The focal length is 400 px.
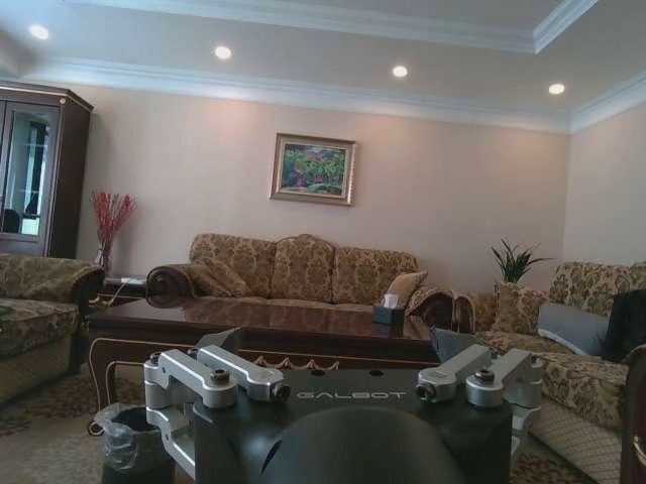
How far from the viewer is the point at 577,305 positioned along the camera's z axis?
2.46 metres

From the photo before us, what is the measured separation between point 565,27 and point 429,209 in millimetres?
1771

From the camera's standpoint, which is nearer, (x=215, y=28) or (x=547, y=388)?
(x=547, y=388)

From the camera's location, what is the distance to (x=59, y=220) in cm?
342.9

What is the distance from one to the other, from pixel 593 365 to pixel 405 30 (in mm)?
2505

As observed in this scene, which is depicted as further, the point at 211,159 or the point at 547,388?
the point at 211,159

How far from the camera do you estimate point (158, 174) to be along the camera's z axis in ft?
12.46

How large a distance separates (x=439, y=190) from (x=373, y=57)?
1.40 metres

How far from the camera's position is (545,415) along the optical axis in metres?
1.66

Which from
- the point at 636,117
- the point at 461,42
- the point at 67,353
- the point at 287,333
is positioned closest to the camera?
the point at 287,333

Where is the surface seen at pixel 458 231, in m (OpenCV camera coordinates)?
(1.391, -0.131, 3.896)

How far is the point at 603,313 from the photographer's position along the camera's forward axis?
2273 mm

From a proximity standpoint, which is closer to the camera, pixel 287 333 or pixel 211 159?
pixel 287 333

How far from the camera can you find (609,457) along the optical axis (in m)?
1.49

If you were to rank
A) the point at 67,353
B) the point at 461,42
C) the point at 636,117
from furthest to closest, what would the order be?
1. the point at 636,117
2. the point at 461,42
3. the point at 67,353

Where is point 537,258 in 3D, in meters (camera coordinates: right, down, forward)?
(2.196, 0.140, 3.925)

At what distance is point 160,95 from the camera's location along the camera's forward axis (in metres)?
3.82

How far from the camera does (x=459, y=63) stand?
3235 millimetres

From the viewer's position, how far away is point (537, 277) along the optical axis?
3919 mm

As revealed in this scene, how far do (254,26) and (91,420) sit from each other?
279.0 cm

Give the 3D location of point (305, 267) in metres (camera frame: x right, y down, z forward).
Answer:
(-0.111, 0.205, 3.519)

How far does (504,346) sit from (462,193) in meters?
2.10

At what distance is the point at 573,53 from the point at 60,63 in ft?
14.81
